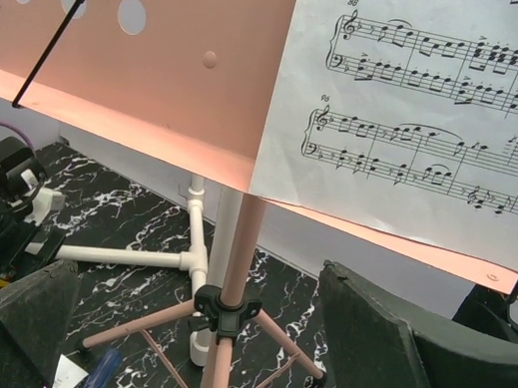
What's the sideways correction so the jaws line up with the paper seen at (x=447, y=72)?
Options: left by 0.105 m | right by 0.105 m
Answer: right by 0.105 m
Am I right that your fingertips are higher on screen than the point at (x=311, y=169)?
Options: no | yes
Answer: no
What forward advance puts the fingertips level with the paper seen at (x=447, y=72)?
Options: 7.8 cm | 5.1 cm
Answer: 7.8 cm
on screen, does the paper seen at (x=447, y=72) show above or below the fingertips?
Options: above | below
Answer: above
